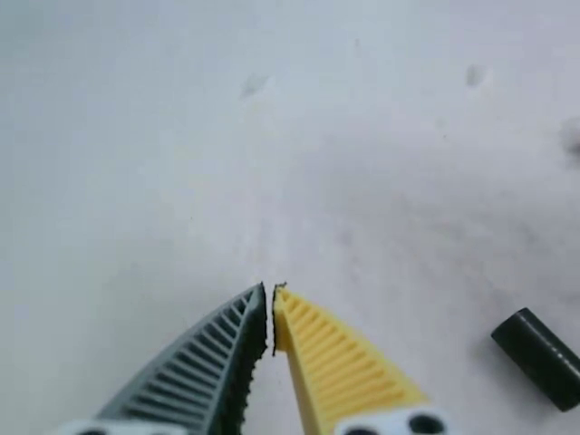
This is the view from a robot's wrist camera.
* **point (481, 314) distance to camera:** 18 centimeters
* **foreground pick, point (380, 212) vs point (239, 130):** Point (380, 212)
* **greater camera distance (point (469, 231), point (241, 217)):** Point (241, 217)
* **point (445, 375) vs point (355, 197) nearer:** Point (445, 375)
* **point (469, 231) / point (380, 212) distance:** 4 centimeters
